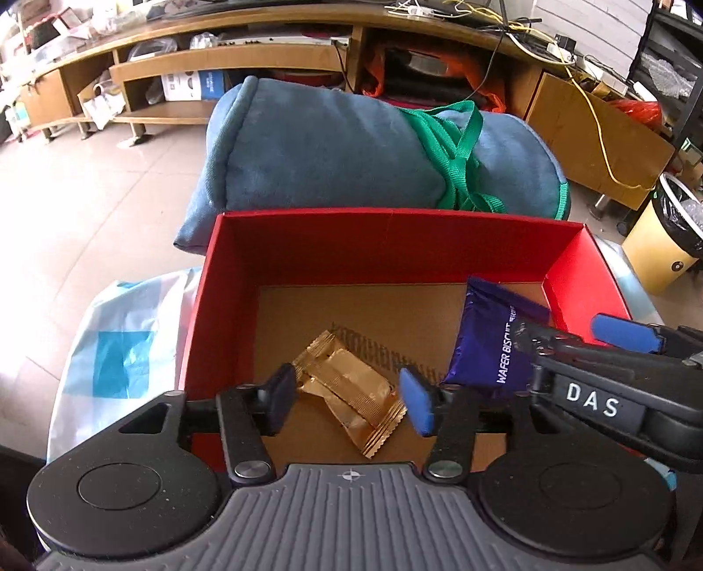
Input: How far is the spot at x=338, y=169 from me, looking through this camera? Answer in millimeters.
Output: ~219mm.
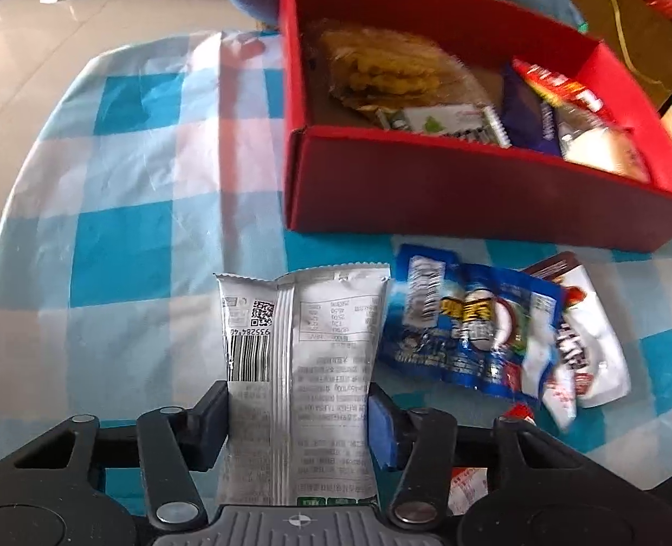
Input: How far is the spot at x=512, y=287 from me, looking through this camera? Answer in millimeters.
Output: ~187mm.
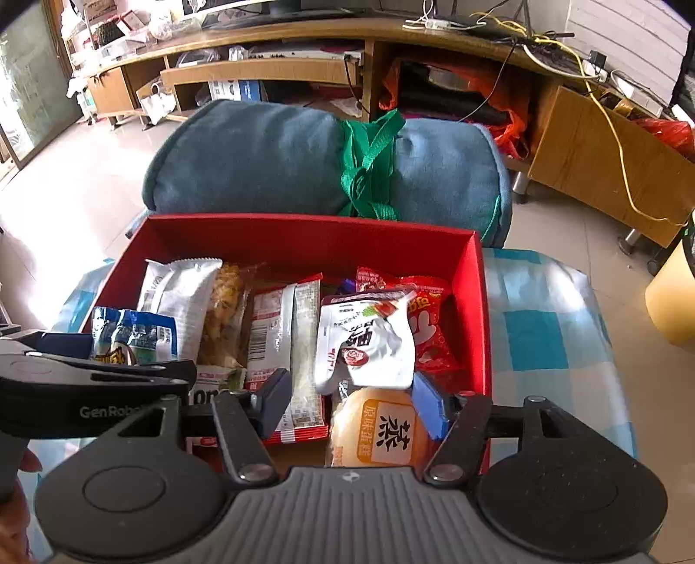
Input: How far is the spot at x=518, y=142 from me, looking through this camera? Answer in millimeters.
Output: ~615mm.
